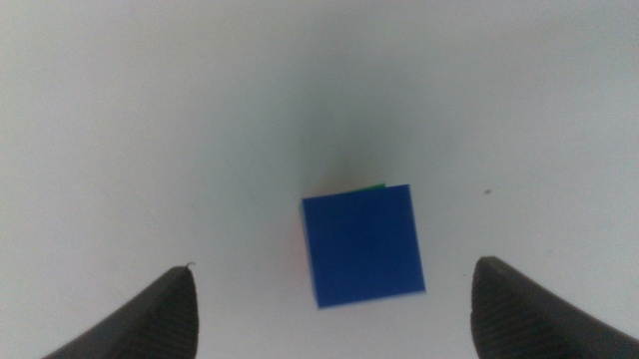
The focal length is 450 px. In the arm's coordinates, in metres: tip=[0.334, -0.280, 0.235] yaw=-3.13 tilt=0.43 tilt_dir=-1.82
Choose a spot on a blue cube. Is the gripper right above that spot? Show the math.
Blue cube: at (364, 259)
Going straight down, the gripper lands at: (294, 239)
Error right in the image ~ 0.028 m
Error up in the image ~ -0.002 m
Image right, in the arm's axes = (cos(yaw), sin(yaw)) = (cos(-3.13), sin(-3.13)) = (-1.000, -0.012)
Image up, in the arm's axes = (-sin(yaw), cos(yaw)) = (0.012, -1.000)
Move = error right * image right + error up * image up = 0.028 * (-1.000, -0.012) + (-0.002) * (0.012, -1.000) = (-0.028, 0.002) m
Target = tip + move = (0.334, -0.280) + (-0.028, 0.002) = (0.306, -0.278) m
Distance to move = sqrt((-0.028)**2 + 0.002**2) = 0.028 m
Lined up (within 0.02 m)? 0.028 >= 0.02, so no
